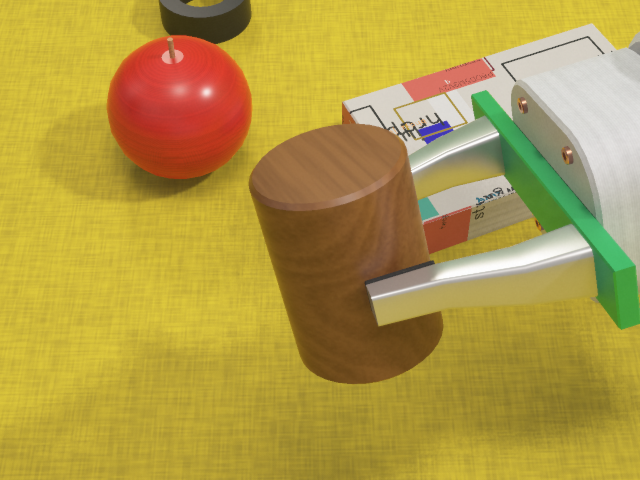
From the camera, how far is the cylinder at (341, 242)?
29.3 cm
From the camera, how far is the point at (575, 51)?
56.2 cm
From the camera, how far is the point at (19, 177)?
54.5 cm
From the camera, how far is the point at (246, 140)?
55.9 cm
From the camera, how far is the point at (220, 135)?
50.7 cm
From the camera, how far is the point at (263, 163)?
31.2 cm
